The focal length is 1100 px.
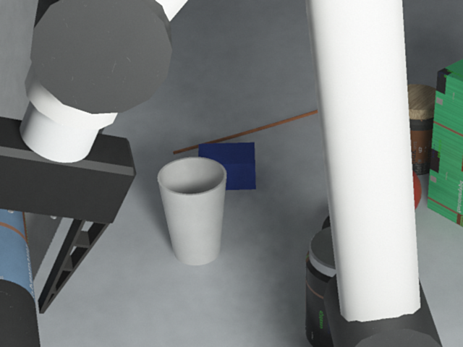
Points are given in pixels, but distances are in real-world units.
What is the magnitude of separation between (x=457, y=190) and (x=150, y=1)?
30.38 inches

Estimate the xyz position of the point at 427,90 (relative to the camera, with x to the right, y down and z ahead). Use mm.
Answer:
(266, -113, 1500)

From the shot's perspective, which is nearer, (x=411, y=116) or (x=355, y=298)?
(x=355, y=298)

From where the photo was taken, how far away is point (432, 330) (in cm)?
94.3

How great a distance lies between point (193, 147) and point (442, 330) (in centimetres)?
49.8

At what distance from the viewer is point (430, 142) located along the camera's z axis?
148.2 cm

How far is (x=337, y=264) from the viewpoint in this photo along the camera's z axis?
0.931 m

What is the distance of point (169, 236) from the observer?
1419mm

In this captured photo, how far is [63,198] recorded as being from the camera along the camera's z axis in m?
0.839

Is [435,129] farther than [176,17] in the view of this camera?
No

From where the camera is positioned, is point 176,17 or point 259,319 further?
point 176,17

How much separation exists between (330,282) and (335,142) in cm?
20.6

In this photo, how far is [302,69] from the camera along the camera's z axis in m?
1.784

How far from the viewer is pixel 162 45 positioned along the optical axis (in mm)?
718

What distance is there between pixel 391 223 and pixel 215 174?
0.503 meters

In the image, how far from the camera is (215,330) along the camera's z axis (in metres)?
1.265

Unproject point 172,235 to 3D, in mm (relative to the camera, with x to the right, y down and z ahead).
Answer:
(-72, 76, 1354)
